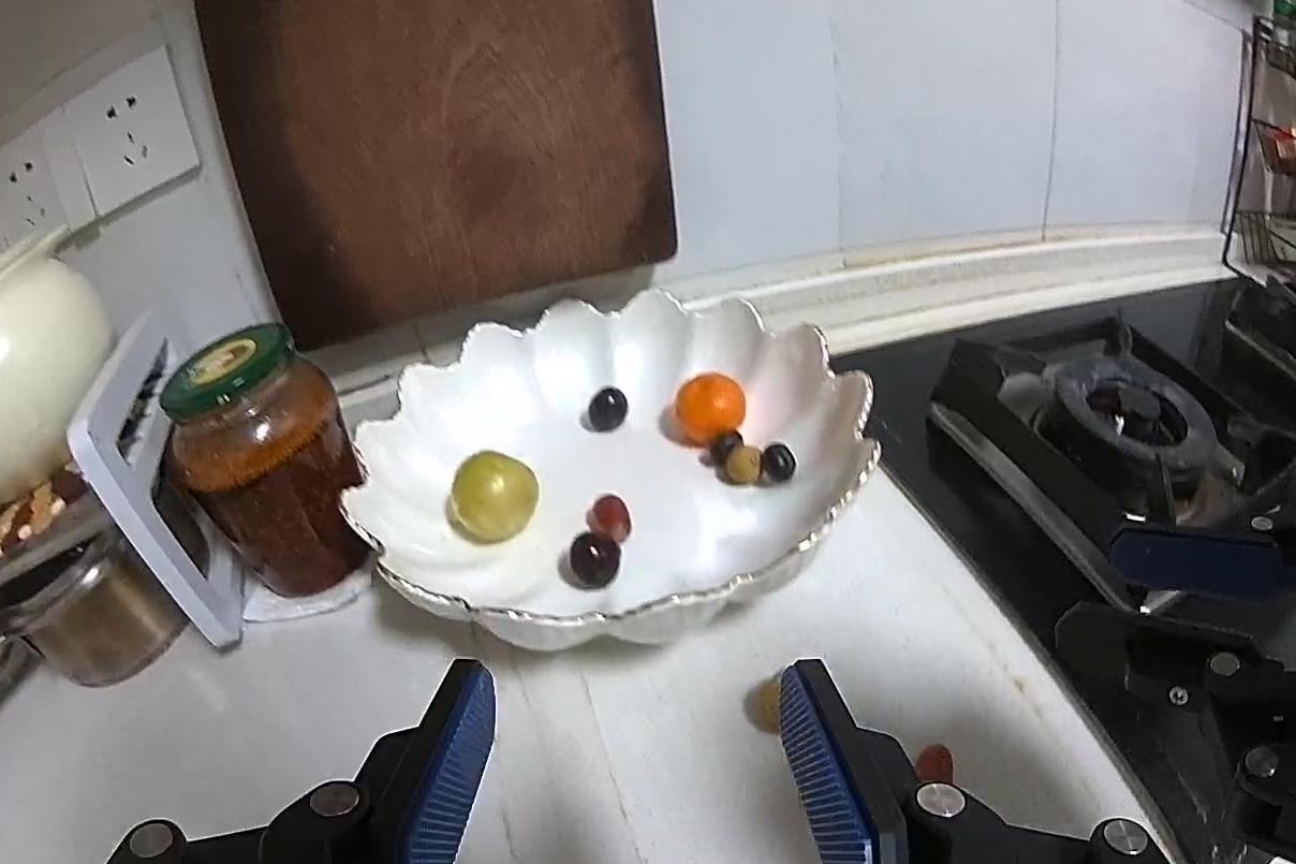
The real width of the green fruit at column 492, row 496 is roughly two inches.
In terms of distance to the camera, between the white rack and the orange fruit at column 710, row 406 the larger belongs to the orange fruit.
Looking through the camera, the wooden cutting board is about twelve inches away.
Looking at the green fruit at column 492, row 496 and the white scalloped bowl, what sits nearer the lens is the white scalloped bowl.
The yellow-brown fruit at column 761, row 701 and the green lid at column 227, row 370 are twelve inches apart.
When the yellow-brown fruit at column 761, row 701 and the red fruit at column 934, row 758 are compared by distance to the camera, the closer is the red fruit.
By my estimate, the green lid is eleven inches from the camera.
